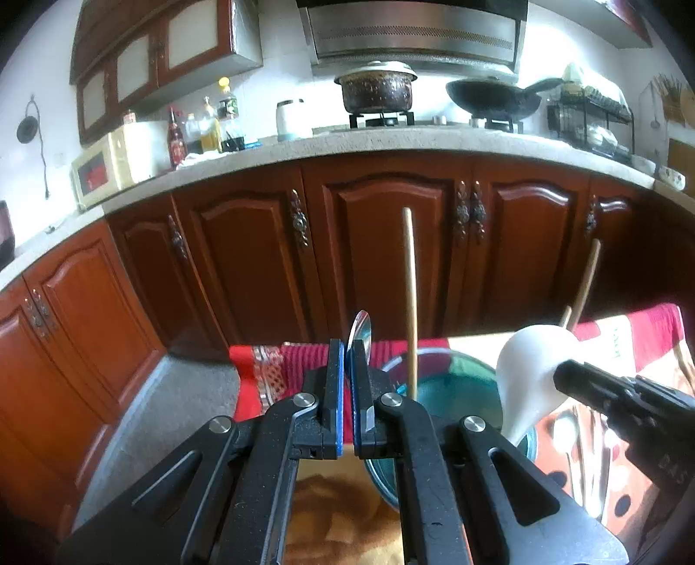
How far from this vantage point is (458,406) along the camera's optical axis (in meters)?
0.181

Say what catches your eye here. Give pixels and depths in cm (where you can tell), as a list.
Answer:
- teal glass holder (452, 387)
- stone counter (348, 144): 52.0 cm
- metal spoon (359, 333): 13.4 cm

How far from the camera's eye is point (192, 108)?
0.950 meters

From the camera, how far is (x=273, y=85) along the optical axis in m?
0.901

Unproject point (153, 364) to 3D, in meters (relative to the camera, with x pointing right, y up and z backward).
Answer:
(-0.845, -0.356, -0.938)

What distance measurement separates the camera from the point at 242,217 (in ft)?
2.155

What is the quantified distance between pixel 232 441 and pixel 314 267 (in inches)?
25.92

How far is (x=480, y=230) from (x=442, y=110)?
26.18 inches

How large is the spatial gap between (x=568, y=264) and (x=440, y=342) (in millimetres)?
667

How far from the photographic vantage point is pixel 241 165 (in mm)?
565

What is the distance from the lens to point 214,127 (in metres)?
0.770

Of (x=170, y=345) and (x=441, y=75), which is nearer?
(x=441, y=75)

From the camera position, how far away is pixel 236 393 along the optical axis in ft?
3.012

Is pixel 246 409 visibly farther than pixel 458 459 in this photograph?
Yes

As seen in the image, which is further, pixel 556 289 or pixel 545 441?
pixel 556 289

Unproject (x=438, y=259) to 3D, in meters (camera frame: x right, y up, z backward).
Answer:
(0.246, 0.065, -0.663)

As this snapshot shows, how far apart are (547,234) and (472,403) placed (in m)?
0.656

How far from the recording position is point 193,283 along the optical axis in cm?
78.4
